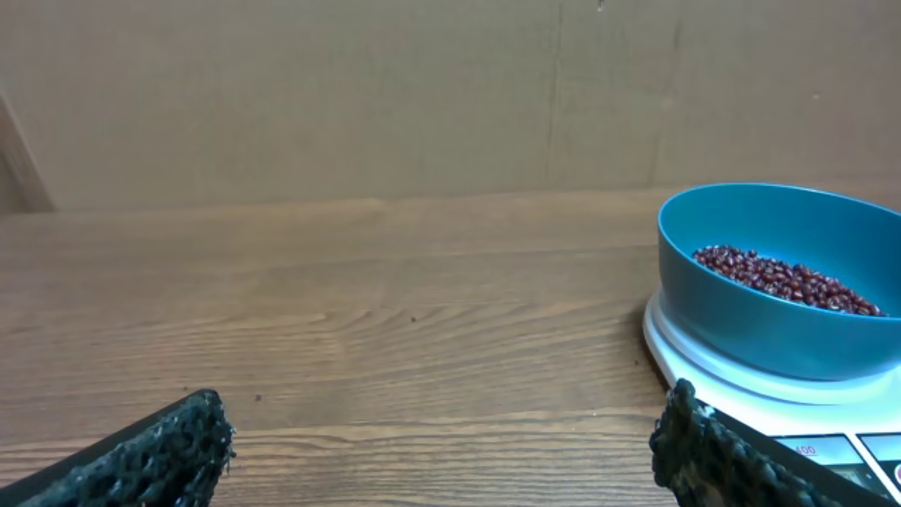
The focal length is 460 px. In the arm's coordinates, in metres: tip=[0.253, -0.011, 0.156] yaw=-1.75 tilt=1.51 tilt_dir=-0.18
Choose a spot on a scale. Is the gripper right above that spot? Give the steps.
Scale: pixel (732, 369)
Spot straight below the gripper: below the image
Gap right in the image: about 0.171 m
Gap up in the image: about 0.141 m
Image right, in the arm's axes = (cos(yaw), sin(yaw)) = (cos(-1.75), sin(-1.75)) = (-0.178, -0.984)
Image up, in the arm's axes = (-sin(yaw), cos(yaw)) = (0.984, -0.178)
Move = gap right * image right + gap up * image up = 0.171 * (-0.178, -0.984) + 0.141 * (0.984, -0.178) = (0.108, -0.193) m
Goal = tip + move = (0.253, -0.011) + (0.108, -0.193) = (0.361, -0.204) m
Distance to move = sqrt(0.108^2 + (-0.193)^2) = 0.221 m
Lined up (within 0.02 m)? 0.221 >= 0.02, so no
